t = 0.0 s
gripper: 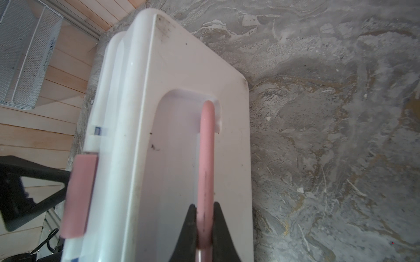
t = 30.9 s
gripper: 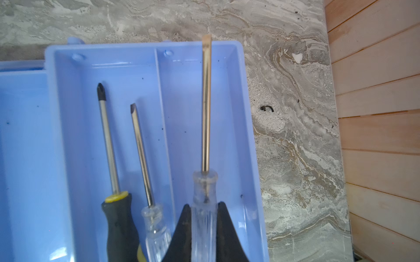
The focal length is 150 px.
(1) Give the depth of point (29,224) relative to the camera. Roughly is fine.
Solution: Approximately 122 millimeters
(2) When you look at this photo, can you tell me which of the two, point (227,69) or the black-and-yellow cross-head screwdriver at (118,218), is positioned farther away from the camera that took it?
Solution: Point (227,69)
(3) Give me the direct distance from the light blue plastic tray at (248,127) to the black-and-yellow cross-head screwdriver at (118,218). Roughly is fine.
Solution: Approximately 104 millimeters
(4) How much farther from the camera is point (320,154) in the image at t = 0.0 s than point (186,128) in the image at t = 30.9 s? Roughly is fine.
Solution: 42 millimeters
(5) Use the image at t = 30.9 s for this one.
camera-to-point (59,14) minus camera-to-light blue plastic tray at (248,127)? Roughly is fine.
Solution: Approximately 100 millimeters
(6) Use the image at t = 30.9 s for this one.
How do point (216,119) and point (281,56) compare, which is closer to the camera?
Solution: Point (216,119)
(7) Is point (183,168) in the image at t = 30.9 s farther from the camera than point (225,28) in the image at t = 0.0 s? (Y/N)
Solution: N
